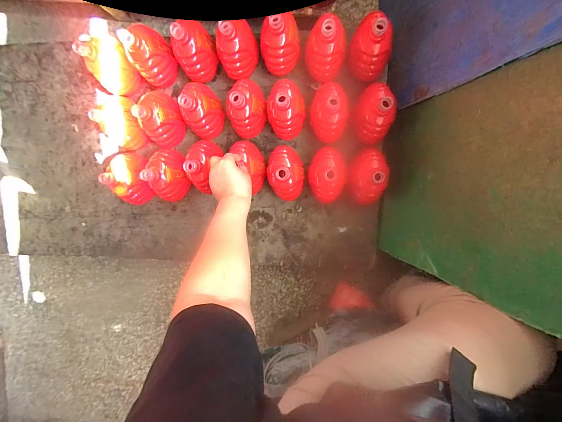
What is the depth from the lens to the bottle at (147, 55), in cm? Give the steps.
Opposite edges: (134, 23), (165, 88)
True size parallel to the image plane ≈ 17.3 cm
Size in the image = sqrt((165 - 134)^2 + (88 - 23)^2) = 72 px
Focal length ≈ 260 px
Distance from the camera = focal length * true size / size in the image = 260 * 17.3 / 72 = 62.5 cm
